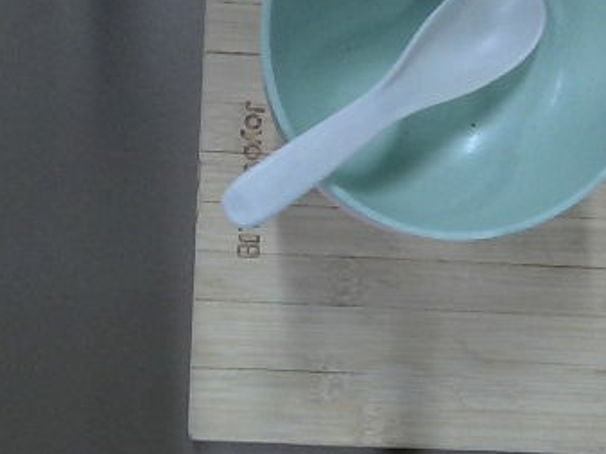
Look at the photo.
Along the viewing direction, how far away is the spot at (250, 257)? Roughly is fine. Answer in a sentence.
The depth of the spot at (250, 257) is 38 cm.
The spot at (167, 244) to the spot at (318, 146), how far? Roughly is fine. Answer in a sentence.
The straight-line distance between the spot at (167, 244) and the spot at (318, 146) is 14 cm.
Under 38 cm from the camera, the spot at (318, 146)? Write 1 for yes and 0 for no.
1
